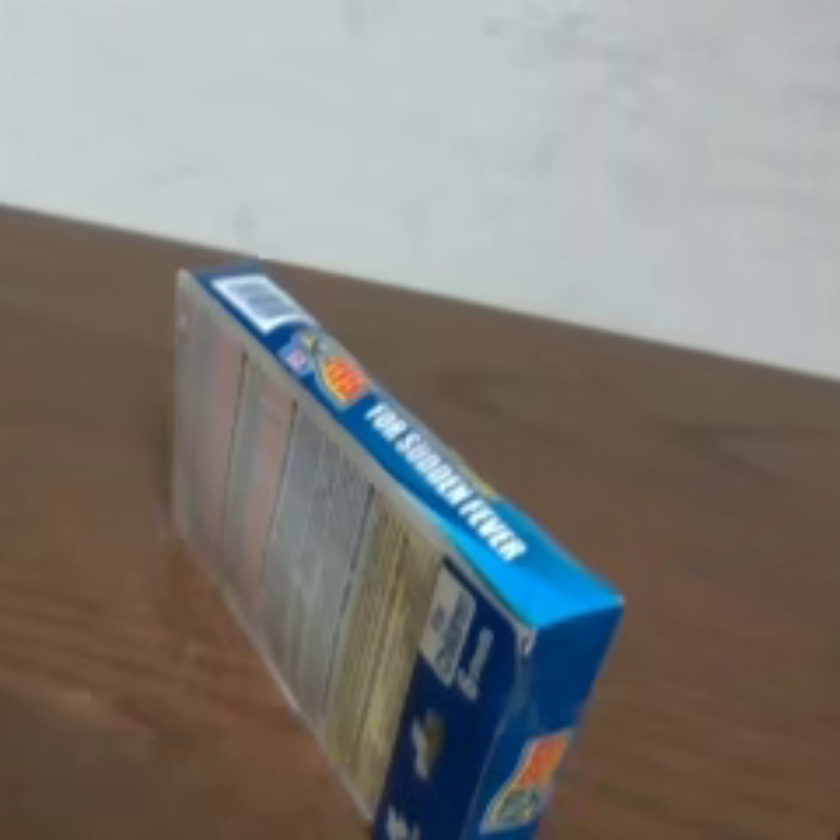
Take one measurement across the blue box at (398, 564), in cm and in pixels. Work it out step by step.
True size: about 17.2 cm
Edges: (215, 271), (548, 802)
Size in pixels = sqrt((548 - 215)^2 + (802 - 271)^2) = 627 px
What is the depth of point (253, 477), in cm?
33.1
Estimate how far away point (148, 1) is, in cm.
55.6
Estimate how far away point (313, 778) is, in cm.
31.9
